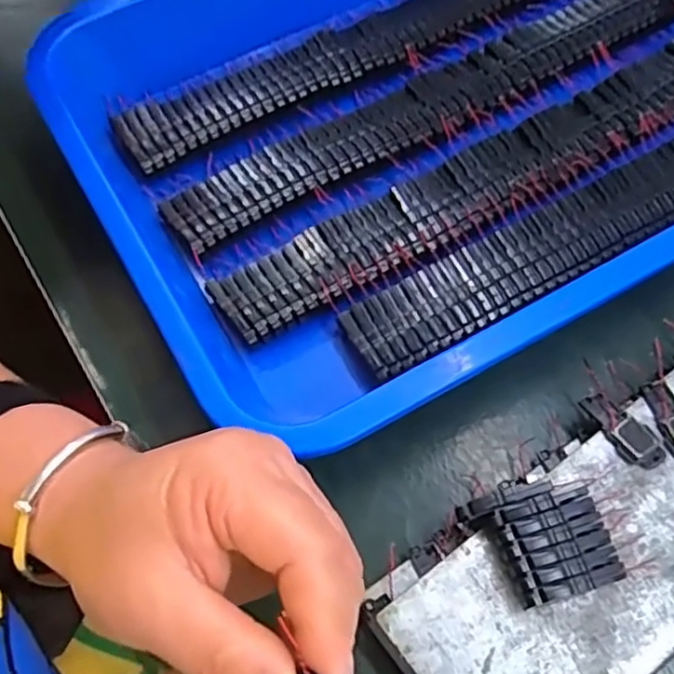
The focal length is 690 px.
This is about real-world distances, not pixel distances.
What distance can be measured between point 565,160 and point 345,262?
0.121m

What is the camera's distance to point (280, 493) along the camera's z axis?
0.599 ft

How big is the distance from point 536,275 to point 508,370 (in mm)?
46

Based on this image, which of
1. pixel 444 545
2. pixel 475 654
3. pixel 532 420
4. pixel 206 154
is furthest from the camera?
pixel 206 154

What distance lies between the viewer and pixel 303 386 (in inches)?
12.47

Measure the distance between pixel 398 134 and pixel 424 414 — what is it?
0.468 ft

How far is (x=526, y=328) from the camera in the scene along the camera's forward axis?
0.273m

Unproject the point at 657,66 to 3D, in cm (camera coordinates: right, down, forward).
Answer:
(16.8, -13.8, 36.9)

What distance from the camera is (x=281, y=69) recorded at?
38.4 centimetres

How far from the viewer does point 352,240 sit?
0.329 metres

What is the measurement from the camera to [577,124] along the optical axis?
0.354 m

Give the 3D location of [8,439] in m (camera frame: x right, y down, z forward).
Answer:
(-0.116, 0.038, 0.248)

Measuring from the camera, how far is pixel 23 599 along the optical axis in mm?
255

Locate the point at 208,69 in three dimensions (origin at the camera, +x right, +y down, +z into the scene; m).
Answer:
(-0.069, -0.143, 0.401)

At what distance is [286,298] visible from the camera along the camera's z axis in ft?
1.057

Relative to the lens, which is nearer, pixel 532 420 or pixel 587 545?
pixel 587 545

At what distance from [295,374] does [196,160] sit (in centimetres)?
12.8

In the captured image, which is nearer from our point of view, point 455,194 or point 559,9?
point 455,194

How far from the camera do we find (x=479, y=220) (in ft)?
1.092

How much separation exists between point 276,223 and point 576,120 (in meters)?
0.160

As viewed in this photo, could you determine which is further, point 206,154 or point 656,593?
point 206,154

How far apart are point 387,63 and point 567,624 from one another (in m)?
0.292

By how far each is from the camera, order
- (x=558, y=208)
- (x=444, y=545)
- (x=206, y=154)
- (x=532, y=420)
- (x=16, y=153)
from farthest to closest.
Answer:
(x=16, y=153) > (x=206, y=154) > (x=558, y=208) > (x=532, y=420) > (x=444, y=545)
